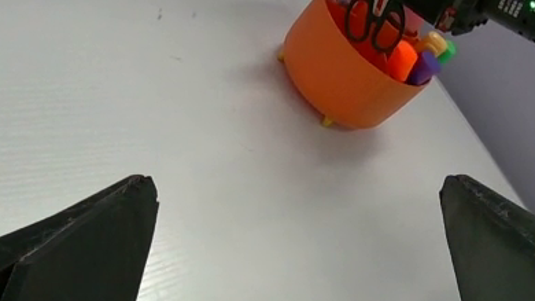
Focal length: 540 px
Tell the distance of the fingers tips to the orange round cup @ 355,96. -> about 0.383 metres
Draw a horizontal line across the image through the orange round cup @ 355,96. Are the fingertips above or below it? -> below
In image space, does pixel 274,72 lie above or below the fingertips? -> above
